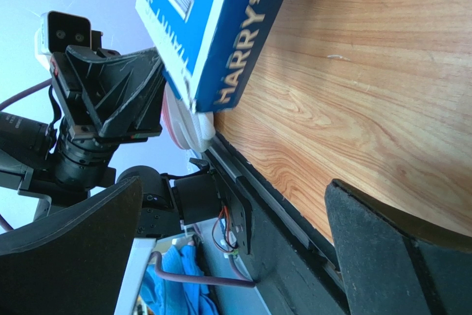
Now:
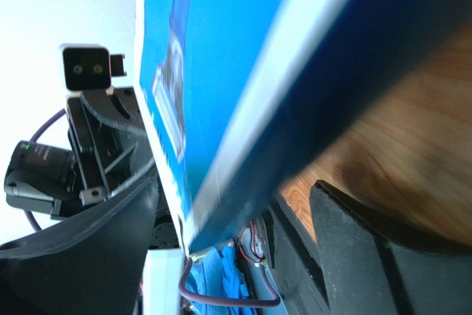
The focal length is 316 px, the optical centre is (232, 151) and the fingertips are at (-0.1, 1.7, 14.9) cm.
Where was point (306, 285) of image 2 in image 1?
[288, 261]
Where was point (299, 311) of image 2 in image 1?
[277, 288]
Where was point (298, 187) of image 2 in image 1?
[290, 167]
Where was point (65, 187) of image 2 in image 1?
[39, 155]
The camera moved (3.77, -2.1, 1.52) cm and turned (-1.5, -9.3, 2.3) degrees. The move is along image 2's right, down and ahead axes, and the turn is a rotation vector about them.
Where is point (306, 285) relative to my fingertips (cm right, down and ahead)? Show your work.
Same point in image 1: (288, 261)
Lens distortion: small
Corrected for the turn = (288, 261) rotated by (1.5, 9.3, -2.3) degrees = (347, 253)
Parallax in x = 347 - 306 = 41 px
Pixels from centre = 347 - 232 = 115 px
Depth = (focal length * move right - pixels from centre * move ahead) / parallax = (316 * 3.77 - 115 * 1.52) / 41 = (1191.32 - 174.8) / 41 = 1016.52 / 41 = 24.8 cm
Right of the camera = (x - centre x) * depth / focal length = (306 - 232) * 24.8 / 316 = 5.8 cm
Down from the camera = (y - centre y) * depth / focal length = (285 - 151) * 24.8 / 316 = 10.5 cm
From the fingertips = (right, down, depth) - fingertips = (5.8, 10.5, 24.8) - (-0.1, 1.7, 14.9) = (5.9, 8.8, 9.9) cm
Between the fingers? no
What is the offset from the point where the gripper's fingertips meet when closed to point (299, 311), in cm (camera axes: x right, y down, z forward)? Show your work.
Same point in image 1: (277, 288)
Lens distortion: small
Corrected for the turn = (277, 288) rotated by (1.5, 9.3, -2.3) degrees = (336, 280)
Parallax in x = 336 - 299 = 37 px
Pixels from centre = 336 - 232 = 104 px
Depth = (focal length * move right - pixels from centre * move ahead) / parallax = (316 * 3.77 - 104 * 1.52) / 37 = (1191.32 - 158.08) / 37 = 1033.24 / 37 = 27.9 cm
Right of the camera = (x - centre x) * depth / focal length = (299 - 232) * 27.9 / 316 = 5.9 cm
Down from the camera = (y - centre y) * depth / focal length = (311 - 151) * 27.9 / 316 = 14.1 cm
From the fingertips = (right, down, depth) - fingertips = (5.9, 14.1, 27.9) - (-0.1, 1.7, 14.9) = (6.0, 12.4, 13.0) cm
Between the fingers? no
